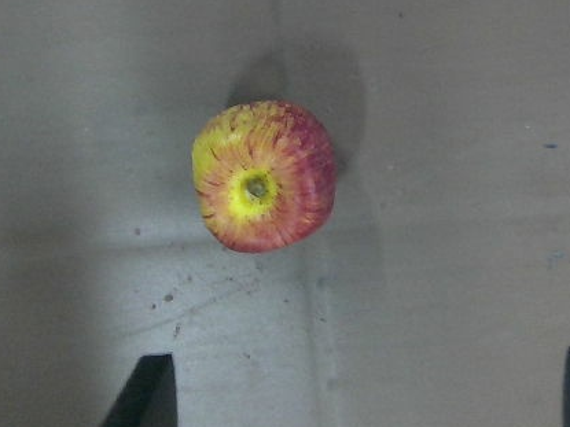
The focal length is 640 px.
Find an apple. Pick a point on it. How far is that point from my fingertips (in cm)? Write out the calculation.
Where the fingertips would meet: at (365, 369), depth ≈ 16.0 cm
Apple: at (263, 157), depth ≈ 26.8 cm
Forward = object depth - fingertip depth = 26.8 - 16.0 = 10.8 cm
Right of the fingertips ≈ -3.5 cm
Down from the fingertips ≈ -5.0 cm
Straight-line distance = √(forward² + right² + down²) = √(10.8² + (-3.5)² + (-5.0)²) = 12.4 cm
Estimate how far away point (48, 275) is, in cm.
34.3
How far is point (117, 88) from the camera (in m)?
0.327
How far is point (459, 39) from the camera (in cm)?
31.8
